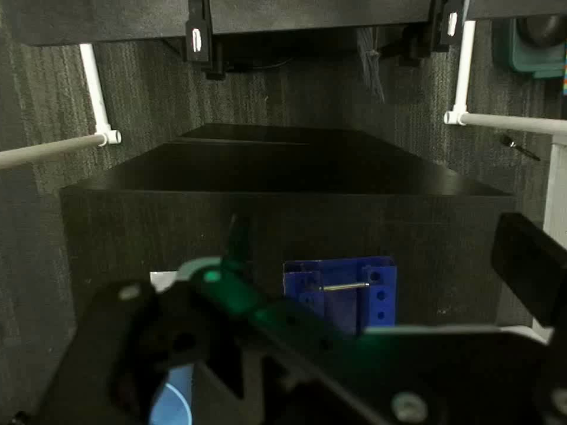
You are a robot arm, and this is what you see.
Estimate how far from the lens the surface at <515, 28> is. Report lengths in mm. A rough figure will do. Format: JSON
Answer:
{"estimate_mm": 1315}
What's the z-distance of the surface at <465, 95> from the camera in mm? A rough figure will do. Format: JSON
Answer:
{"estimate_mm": 1429}
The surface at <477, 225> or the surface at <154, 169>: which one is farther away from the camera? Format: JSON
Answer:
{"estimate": "surface at <154, 169>"}
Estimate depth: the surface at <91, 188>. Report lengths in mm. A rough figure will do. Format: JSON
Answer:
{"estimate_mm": 486}
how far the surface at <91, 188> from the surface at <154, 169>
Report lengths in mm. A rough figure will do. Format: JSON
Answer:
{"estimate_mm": 135}
